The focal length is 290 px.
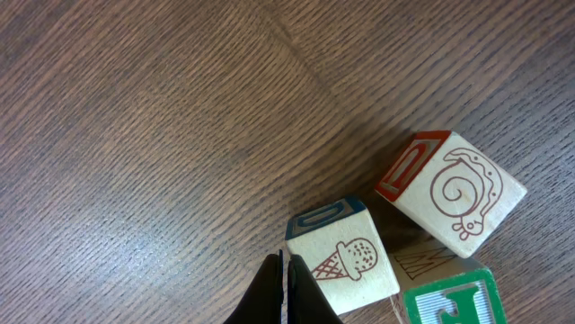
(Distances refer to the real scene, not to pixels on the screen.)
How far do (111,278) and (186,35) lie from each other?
0.12 m

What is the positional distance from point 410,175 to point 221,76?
84mm

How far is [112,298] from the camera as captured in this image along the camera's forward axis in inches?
5.31

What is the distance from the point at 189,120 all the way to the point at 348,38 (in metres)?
0.07

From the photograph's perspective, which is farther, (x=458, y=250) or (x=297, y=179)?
(x=297, y=179)

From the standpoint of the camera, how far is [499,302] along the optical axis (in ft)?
0.30

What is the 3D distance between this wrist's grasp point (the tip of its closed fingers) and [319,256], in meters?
0.01

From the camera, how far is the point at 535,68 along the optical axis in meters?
0.12

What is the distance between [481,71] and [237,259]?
5.05 inches

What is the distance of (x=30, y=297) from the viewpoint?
0.14 meters

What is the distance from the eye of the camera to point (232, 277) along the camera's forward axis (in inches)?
5.11

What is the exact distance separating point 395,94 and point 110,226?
0.453 feet

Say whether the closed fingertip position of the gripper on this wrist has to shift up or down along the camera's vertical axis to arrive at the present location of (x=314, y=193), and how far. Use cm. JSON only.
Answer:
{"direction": "up", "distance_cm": 2.1}

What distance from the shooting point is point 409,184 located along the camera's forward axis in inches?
3.62

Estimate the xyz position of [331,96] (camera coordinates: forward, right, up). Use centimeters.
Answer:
(12.1, 2.0, 2.7)

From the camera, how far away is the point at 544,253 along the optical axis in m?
0.12

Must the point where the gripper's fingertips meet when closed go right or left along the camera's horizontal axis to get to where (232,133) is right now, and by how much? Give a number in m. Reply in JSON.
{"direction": "left", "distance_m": 0.022}

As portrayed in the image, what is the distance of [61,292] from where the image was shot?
0.14 meters

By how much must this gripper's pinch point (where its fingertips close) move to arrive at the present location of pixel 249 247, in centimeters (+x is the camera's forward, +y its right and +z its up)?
(3.3, -1.5, -0.3)

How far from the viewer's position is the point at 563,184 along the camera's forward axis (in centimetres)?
11.7

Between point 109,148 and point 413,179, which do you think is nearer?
point 413,179

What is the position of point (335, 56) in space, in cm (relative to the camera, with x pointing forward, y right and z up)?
(11.9, 2.1, 4.3)

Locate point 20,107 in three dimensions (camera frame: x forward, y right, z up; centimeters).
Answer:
(13.1, -12.0, 2.4)

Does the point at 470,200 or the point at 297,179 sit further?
the point at 297,179

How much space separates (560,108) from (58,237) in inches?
8.78
